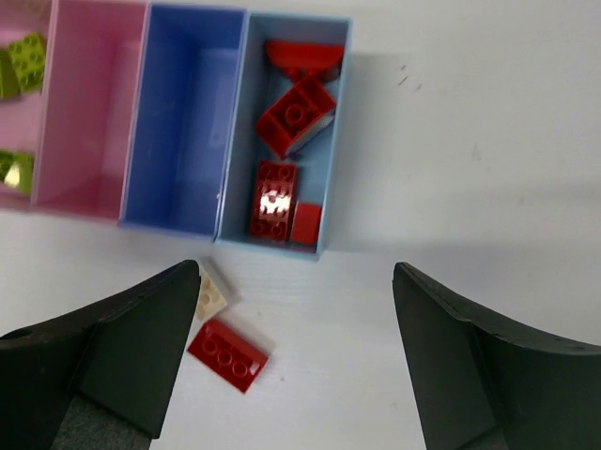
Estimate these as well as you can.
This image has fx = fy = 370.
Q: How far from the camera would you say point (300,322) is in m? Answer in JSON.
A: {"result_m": 0.326}
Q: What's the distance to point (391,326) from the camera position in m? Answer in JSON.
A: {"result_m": 0.317}
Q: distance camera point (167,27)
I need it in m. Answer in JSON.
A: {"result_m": 0.283}
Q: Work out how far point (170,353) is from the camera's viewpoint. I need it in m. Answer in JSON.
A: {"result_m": 0.121}
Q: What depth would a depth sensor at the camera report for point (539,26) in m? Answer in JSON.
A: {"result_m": 0.299}
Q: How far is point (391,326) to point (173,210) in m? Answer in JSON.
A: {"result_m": 0.219}
